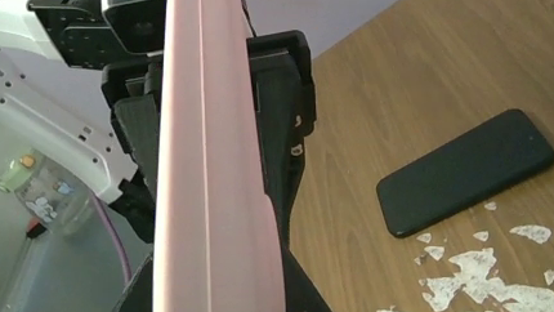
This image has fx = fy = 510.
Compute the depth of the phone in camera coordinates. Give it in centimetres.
41.7 cm
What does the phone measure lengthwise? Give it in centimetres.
14.5 cm
